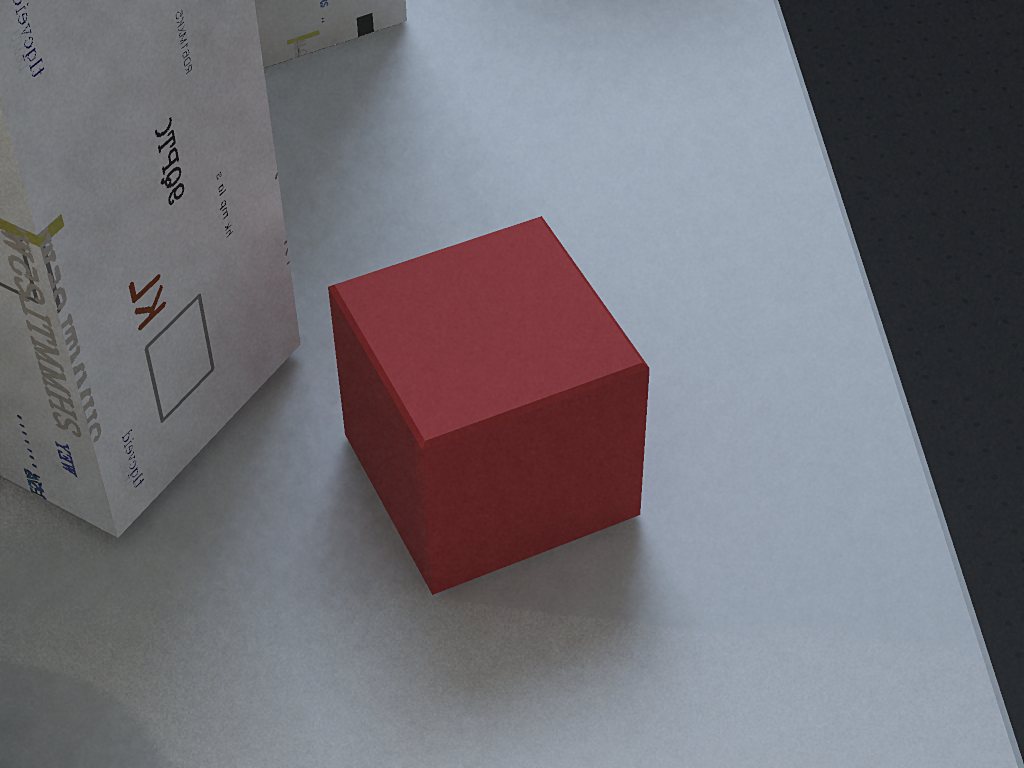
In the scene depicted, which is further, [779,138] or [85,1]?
[779,138]

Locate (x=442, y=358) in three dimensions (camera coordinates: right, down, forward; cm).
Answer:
(-1.3, -0.5, 36.5)

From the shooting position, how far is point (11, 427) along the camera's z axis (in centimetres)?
38.5

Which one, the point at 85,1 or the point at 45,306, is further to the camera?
the point at 45,306

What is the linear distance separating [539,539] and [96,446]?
0.09m

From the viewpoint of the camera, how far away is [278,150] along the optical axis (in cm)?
47.9

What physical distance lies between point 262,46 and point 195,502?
0.477 feet

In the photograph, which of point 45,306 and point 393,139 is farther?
point 393,139

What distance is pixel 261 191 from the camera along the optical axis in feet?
1.27

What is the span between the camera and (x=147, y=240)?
359 mm

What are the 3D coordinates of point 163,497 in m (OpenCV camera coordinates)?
(-0.074, 0.024, 0.404)

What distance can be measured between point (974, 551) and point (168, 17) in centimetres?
103.8

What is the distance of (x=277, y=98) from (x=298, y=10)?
23mm

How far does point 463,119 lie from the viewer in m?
0.49

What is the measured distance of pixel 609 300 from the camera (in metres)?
0.44

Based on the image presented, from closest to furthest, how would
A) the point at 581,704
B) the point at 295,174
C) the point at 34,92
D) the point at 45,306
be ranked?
the point at 34,92 < the point at 45,306 < the point at 581,704 < the point at 295,174

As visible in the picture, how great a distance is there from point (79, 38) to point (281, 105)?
0.569 ft

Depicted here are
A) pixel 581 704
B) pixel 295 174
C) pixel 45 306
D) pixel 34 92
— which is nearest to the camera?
pixel 34 92

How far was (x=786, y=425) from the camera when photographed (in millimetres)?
416

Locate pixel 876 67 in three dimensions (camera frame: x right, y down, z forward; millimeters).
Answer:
(314, -272, 1639)

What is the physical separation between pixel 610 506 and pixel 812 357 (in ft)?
0.23

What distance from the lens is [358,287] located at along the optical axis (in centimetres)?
37.8

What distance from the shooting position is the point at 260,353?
41.4 centimetres
